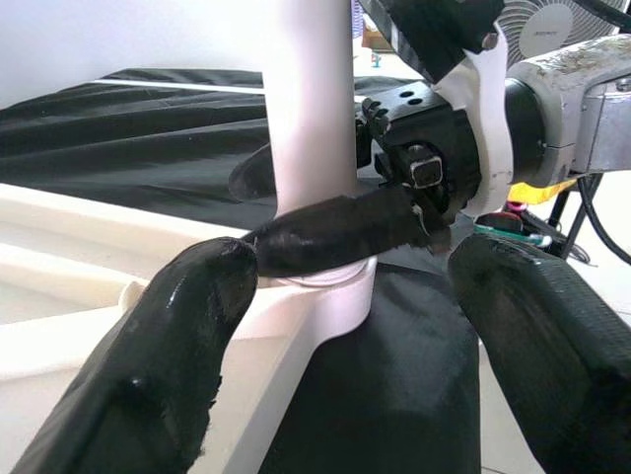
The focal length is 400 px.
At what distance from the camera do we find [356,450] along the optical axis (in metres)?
0.159

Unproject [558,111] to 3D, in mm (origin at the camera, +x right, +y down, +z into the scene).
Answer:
(91, -48, 152)

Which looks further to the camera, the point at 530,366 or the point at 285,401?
the point at 285,401

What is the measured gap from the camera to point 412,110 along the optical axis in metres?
0.148

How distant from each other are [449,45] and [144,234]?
0.604 ft

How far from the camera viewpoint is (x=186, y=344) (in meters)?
0.063

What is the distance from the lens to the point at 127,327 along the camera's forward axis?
6.2cm

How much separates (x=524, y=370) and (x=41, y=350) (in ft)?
0.590

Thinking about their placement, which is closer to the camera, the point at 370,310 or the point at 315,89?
the point at 315,89

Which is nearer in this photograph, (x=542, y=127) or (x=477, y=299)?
(x=477, y=299)

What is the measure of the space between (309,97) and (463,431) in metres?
0.150

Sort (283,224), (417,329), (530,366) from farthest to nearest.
1. (417,329)
2. (283,224)
3. (530,366)

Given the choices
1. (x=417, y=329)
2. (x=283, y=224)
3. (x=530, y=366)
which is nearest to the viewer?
(x=530, y=366)

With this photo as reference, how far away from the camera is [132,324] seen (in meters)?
0.062

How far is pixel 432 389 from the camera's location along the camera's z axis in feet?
0.597

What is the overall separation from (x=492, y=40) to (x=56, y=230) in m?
0.258

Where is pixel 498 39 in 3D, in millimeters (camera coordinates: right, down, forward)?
(56, -61, 125)

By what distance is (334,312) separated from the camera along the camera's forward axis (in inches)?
7.36

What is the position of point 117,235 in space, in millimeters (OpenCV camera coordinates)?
(-117, -1, 236)

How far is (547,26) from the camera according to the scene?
40.1 cm

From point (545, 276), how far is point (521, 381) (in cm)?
1.9

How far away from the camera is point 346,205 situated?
0.145 m

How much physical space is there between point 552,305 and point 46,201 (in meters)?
0.283
